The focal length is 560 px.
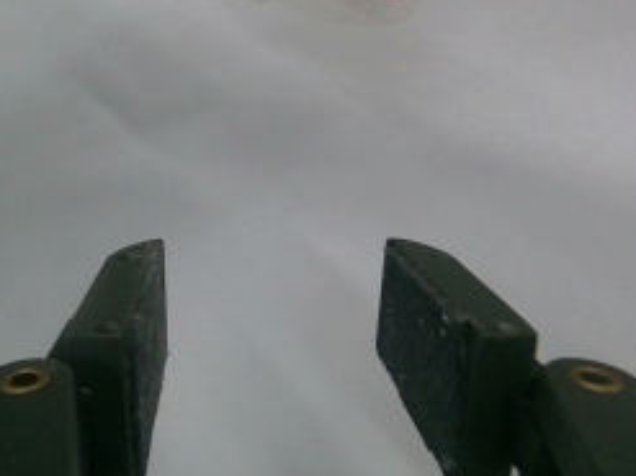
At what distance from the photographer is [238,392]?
0.17 meters

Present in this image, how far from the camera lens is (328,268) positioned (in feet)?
0.64

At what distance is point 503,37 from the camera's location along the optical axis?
0.829ft

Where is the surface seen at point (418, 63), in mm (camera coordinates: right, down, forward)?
(41, -74, 250)

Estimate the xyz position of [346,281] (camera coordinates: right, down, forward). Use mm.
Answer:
(9, 15, 191)

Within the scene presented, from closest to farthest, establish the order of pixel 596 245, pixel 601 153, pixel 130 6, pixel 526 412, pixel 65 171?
pixel 526 412
pixel 596 245
pixel 601 153
pixel 65 171
pixel 130 6

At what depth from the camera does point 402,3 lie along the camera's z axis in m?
0.28

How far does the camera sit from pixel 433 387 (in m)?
0.09

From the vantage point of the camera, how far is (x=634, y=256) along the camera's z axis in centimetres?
18.6

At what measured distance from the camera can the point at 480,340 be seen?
0.07 m

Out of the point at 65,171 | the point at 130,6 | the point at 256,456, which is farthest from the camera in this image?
the point at 130,6

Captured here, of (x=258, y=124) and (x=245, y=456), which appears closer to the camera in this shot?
(x=245, y=456)

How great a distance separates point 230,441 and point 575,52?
0.660 ft

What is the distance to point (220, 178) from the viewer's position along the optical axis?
22.3 centimetres

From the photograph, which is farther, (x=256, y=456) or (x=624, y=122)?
(x=624, y=122)

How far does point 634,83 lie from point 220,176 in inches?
6.25

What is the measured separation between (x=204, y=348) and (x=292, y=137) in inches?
3.80

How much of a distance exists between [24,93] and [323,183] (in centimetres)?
17.0

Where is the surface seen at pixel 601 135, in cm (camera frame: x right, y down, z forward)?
(9.8, -3.6, 21.6)

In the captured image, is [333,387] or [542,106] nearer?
[333,387]

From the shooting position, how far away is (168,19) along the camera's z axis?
11.44 inches

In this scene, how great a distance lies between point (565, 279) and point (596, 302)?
0.01 m

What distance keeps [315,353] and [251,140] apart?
0.10 meters
